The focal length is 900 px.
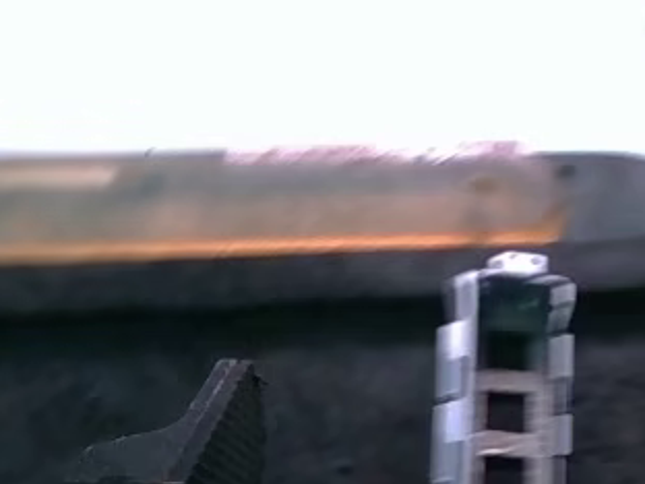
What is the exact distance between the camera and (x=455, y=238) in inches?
11.57

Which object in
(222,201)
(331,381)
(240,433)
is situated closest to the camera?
(240,433)

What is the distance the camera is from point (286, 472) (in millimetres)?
245

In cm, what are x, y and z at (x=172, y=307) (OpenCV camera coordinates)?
(-4.3, 2.0, 27.9)

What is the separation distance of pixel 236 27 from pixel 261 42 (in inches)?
0.53

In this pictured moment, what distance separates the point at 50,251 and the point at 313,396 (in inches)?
3.79

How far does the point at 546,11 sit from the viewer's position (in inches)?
16.03

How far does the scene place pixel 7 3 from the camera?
413 millimetres

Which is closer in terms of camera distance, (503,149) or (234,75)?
(503,149)

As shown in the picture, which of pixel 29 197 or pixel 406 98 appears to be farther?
pixel 406 98

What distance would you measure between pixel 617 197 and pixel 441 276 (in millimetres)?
81

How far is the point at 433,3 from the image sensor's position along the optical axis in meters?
0.41

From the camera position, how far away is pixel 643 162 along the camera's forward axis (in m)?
0.34

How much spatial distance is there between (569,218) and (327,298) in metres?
0.09

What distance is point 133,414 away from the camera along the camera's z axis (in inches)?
10.21

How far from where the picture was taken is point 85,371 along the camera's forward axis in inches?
10.60

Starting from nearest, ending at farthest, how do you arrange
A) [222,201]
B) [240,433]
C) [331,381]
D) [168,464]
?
[168,464] → [240,433] → [331,381] → [222,201]

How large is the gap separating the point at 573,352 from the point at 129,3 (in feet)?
0.82

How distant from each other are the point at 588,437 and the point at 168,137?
0.19 meters

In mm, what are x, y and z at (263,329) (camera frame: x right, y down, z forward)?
(-16, 27, 275)

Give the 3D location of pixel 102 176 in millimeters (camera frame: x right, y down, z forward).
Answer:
(-70, -20, 319)

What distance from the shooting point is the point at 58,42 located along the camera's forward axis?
0.39 metres

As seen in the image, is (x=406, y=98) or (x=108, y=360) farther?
(x=406, y=98)
